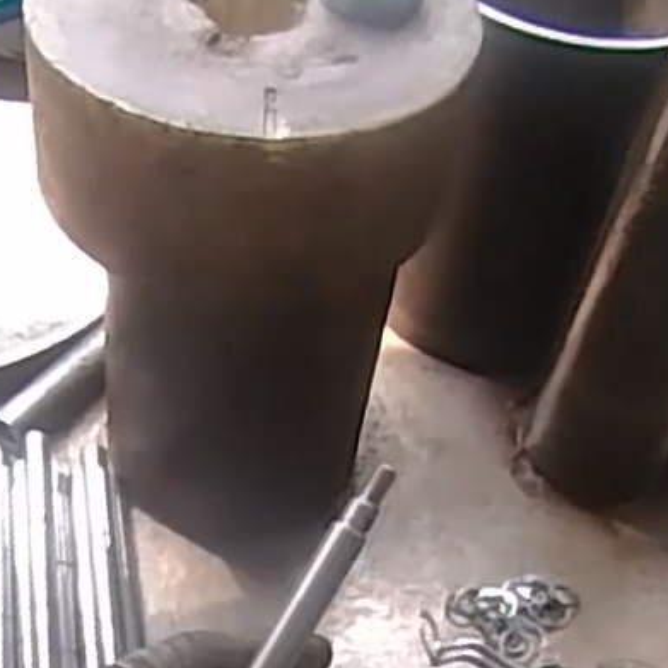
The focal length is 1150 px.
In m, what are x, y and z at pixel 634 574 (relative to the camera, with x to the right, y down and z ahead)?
(0.128, 0.103, 0.503)

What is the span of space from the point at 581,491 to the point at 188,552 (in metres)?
0.18

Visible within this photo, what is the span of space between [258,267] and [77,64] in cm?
8.2

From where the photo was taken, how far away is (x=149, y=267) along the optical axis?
0.38 meters

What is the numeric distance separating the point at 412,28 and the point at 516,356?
23.4cm

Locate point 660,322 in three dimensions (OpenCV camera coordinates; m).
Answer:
(0.126, -0.004, 0.461)

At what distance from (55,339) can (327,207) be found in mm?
223

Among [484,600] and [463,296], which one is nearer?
[484,600]

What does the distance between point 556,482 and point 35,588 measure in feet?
0.77

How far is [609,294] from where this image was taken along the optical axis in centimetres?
46.8

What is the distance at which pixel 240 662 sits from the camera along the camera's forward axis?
34.1 cm

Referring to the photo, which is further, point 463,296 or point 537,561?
point 463,296

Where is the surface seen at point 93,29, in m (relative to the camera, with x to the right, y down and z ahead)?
(-0.075, -0.094, 0.356)

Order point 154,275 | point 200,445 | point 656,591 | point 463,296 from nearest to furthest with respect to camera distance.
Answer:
point 154,275
point 200,445
point 656,591
point 463,296

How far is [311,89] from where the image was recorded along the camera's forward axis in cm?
34.7

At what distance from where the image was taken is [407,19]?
14.95 inches

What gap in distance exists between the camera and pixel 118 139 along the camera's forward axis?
13.32 inches

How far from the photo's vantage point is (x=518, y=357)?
57.2 cm

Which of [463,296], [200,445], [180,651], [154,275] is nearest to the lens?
[180,651]

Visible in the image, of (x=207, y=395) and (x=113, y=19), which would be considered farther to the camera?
(x=207, y=395)

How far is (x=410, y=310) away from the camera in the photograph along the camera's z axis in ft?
1.90

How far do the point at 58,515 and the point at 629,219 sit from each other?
257 mm

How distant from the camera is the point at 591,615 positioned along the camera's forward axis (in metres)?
0.48
